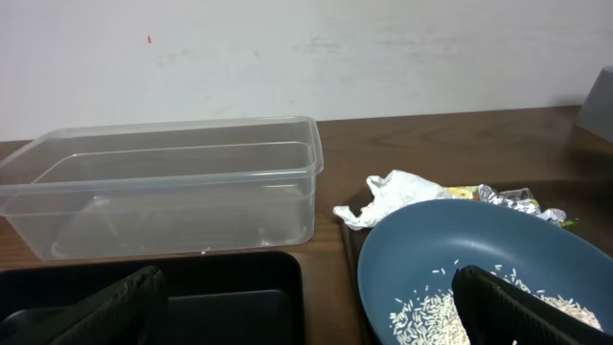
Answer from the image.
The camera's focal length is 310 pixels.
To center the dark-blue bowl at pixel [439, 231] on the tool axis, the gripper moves 13.0 centimetres to the right and 11.7 centimetres down.
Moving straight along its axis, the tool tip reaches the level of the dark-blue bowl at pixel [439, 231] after 18.3 centimetres.
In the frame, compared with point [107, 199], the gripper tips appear lower.
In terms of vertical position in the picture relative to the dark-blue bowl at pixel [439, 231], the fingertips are further down.
